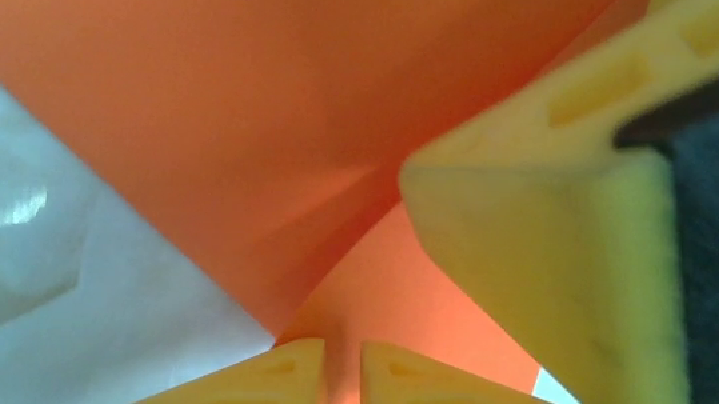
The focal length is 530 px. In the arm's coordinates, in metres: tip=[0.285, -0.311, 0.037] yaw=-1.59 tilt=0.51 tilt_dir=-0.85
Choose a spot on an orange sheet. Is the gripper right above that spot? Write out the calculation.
Orange sheet: at (240, 28)
Spot straight below the gripper: (331, 349)
Gap right in the image ≈ -0.014 m
Gap up in the image ≈ 0.061 m
Image right, in the arm's axes = (cos(yaw), sin(yaw)) = (cos(-1.59), sin(-1.59)) = (-0.019, -1.000)
Image up, in the arm's axes = (-sin(yaw), cos(yaw)) = (1.000, -0.019)
Move = gap right × image right + gap up × image up = -0.014 × (-0.019, -1.000) + 0.061 × (1.000, -0.019) = (0.061, 0.013) m
Goal = tip + move = (0.285, -0.311) + (0.061, 0.013) = (0.346, -0.298) m
Length of the move = √(0.061² + 0.013²) = 0.062 m
Lined up (within 0.02 m)? 0.062 ≥ 0.02, so no
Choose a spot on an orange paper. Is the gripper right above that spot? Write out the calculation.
Orange paper: at (386, 295)
Spot straight below the gripper: (331, 349)
Gap right in the image ≈ 0.012 m
Gap up in the image ≈ 0.009 m
Image right, in the arm's axes = (cos(yaw), sin(yaw)) = (cos(-1.59), sin(-1.59)) = (-0.019, -1.000)
Image up, in the arm's axes = (-sin(yaw), cos(yaw)) = (1.000, -0.019)
Move = gap right × image right + gap up × image up = 0.012 × (-0.019, -1.000) + 0.009 × (1.000, -0.019) = (0.009, -0.012) m
Goal = tip + move = (0.285, -0.311) + (0.009, -0.012) = (0.294, -0.323) m
Length of the move = √(0.009² + (-0.012)²) = 0.015 m
Lined up (within 0.02 m)? 0.015 < 0.02, so yes
